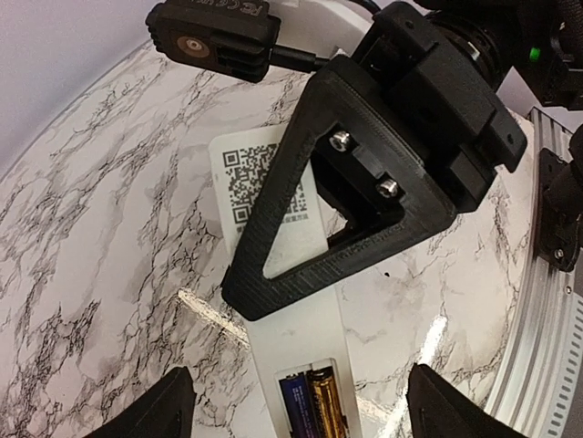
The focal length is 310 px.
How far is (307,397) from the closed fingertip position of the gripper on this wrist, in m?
0.019

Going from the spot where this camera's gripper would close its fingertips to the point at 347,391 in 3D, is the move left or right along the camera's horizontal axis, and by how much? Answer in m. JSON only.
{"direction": "right", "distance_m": 0.019}

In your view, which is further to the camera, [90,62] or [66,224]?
[90,62]

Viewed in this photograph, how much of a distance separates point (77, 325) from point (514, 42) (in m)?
0.417

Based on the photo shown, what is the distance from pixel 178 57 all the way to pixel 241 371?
0.779ft

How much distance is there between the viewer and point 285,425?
0.105 meters

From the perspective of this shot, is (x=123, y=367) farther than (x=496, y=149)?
Yes

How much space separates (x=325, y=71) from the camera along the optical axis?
8.7cm

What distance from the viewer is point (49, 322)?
249 mm

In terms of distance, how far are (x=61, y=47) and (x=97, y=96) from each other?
0.120m

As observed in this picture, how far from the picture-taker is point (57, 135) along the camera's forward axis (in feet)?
1.220

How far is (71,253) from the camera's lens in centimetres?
28.6

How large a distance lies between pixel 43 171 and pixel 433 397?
0.507 m

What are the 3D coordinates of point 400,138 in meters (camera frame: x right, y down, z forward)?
(0.032, -0.027, 0.089)

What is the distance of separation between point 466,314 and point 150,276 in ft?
1.037

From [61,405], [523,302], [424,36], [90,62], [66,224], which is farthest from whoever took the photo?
[90,62]

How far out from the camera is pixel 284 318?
10.4cm

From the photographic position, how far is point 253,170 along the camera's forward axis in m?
0.104

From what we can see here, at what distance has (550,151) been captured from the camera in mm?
363

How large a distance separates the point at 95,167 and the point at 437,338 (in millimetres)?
446

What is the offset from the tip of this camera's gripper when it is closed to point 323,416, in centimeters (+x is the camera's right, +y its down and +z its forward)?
(1.0, 2.4, 1.4)

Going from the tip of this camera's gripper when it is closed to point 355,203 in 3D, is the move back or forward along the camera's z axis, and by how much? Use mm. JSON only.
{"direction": "forward", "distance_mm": 26}

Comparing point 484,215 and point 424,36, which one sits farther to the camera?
point 484,215

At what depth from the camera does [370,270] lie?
28.6cm

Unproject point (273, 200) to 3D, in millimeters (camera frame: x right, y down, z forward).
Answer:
(-7, -8, 95)

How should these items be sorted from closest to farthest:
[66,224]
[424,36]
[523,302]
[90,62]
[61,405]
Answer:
[424,36]
[61,405]
[523,302]
[66,224]
[90,62]

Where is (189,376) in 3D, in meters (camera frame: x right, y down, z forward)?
(-0.037, 0.051, 0.092)
